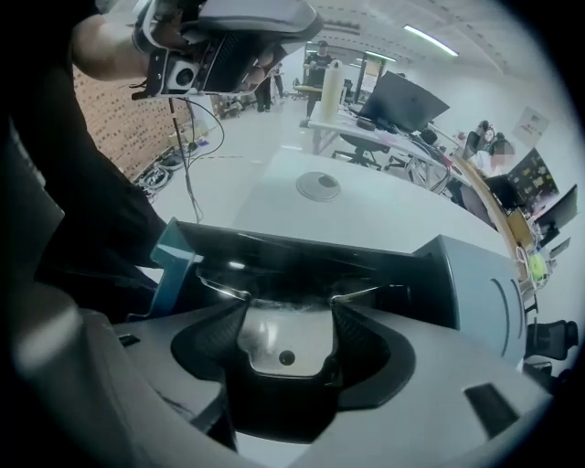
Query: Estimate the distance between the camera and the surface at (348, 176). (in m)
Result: 0.26
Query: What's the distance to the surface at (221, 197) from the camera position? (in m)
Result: 1.38
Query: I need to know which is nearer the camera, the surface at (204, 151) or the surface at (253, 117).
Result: surface at (204, 151)
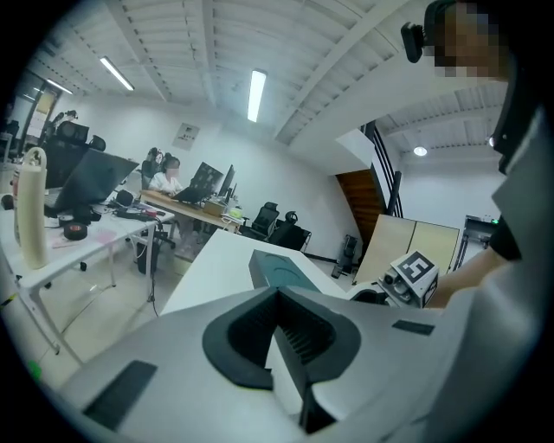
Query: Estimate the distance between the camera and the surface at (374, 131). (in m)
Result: 2.93
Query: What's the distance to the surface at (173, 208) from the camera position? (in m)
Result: 1.12
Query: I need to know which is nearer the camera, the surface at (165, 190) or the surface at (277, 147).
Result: surface at (165, 190)
